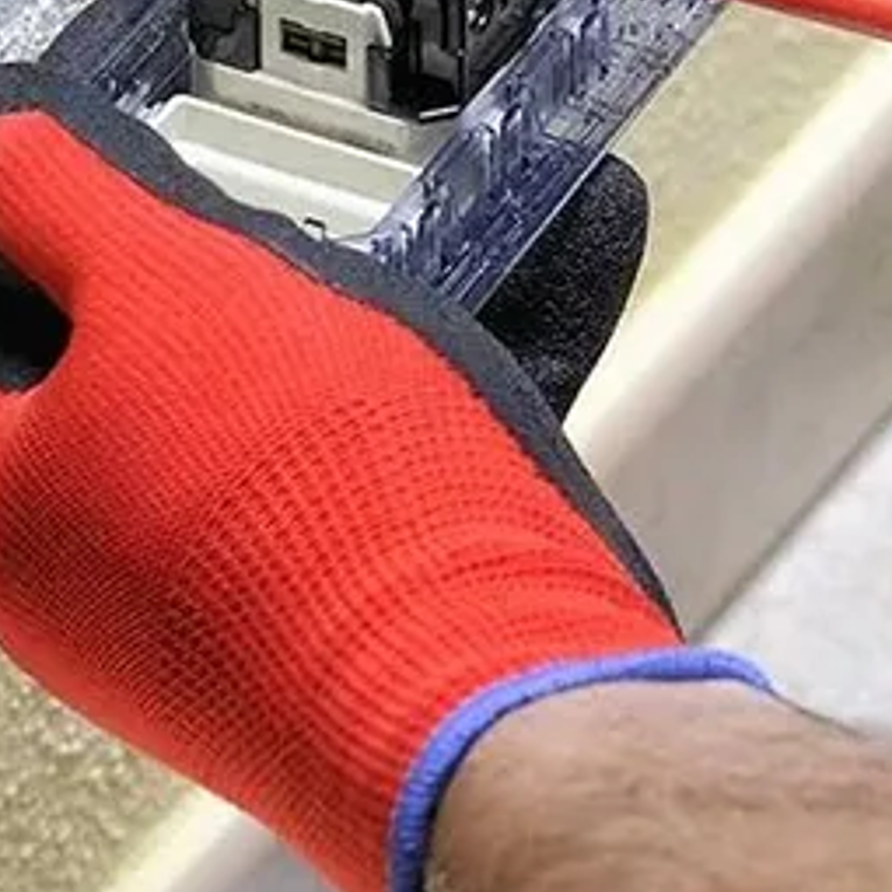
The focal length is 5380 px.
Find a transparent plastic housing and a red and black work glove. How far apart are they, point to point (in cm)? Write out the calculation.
Transparent plastic housing: at (494, 127), depth: about 88.4 cm
Red and black work glove: at (260, 480), depth: about 84.8 cm
Gap in the image plane: about 6.6 cm
Depth gap = 88.4 - 84.8 = 3.6 cm
Total distance = sqrt(gap in the image plane^2 + depth gap^2) = sqrt(6.6^2 + 3.6^2) = 7.5 cm
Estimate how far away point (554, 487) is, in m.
0.867
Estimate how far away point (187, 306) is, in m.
0.859
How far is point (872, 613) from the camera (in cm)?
132.0
